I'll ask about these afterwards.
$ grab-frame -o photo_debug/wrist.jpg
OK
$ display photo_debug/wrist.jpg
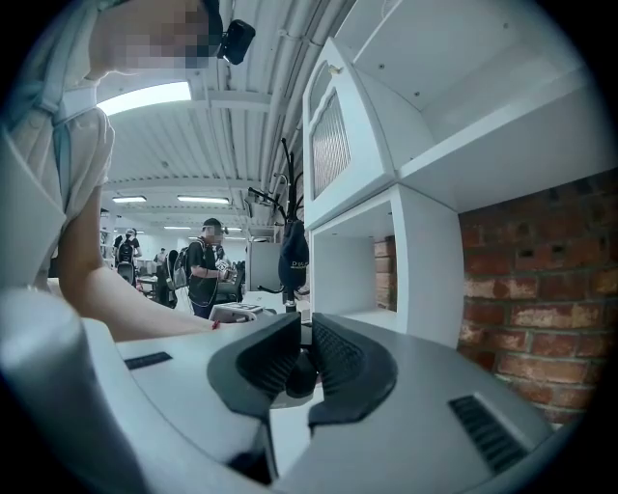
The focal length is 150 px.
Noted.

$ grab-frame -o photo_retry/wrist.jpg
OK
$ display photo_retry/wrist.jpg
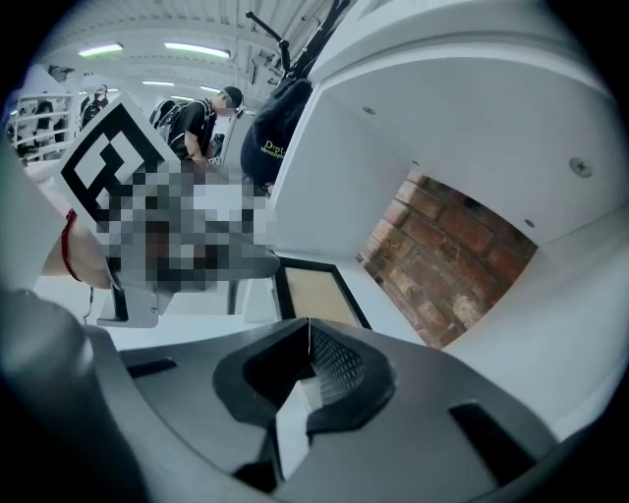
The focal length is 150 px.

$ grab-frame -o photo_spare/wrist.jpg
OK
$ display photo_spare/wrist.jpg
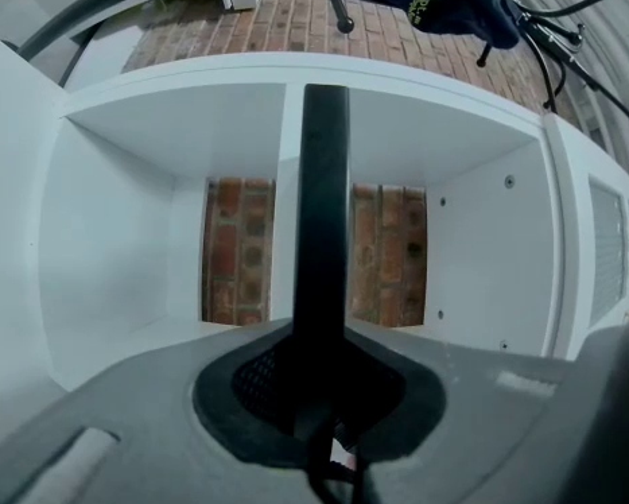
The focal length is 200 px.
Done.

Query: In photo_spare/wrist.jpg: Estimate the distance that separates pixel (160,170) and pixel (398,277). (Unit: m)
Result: approximately 0.50 m
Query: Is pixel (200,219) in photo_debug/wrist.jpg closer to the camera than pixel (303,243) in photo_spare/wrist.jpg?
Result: no
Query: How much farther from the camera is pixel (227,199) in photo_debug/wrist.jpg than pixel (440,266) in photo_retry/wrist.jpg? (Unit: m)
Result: 2.61 m
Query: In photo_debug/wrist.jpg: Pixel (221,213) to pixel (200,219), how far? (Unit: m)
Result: approximately 0.78 m
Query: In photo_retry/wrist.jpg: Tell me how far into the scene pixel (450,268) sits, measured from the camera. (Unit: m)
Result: approximately 0.24 m
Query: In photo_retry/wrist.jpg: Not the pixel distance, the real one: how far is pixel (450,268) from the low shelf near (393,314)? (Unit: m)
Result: approximately 0.16 m
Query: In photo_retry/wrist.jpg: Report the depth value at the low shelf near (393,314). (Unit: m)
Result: approximately 0.23 m
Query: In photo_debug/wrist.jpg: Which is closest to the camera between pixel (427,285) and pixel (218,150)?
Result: pixel (427,285)
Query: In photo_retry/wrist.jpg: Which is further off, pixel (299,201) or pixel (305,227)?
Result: pixel (305,227)
